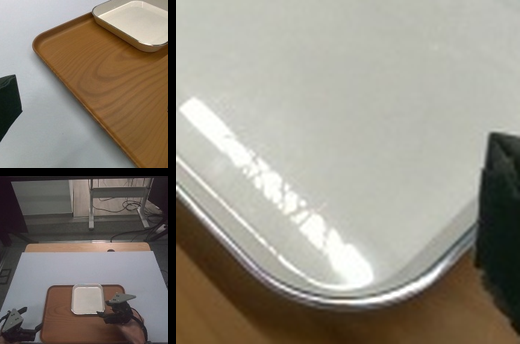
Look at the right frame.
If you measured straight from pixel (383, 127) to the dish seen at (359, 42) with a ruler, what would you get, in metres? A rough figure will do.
Estimated: 0.03 m.
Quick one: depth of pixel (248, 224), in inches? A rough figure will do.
Looks like 7 in.
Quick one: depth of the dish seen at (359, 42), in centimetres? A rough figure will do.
Looks like 20 cm.
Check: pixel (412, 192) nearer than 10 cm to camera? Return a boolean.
False
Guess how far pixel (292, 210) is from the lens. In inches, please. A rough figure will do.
I'd say 7 in.
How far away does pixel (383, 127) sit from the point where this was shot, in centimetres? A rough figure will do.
18 cm from the camera.
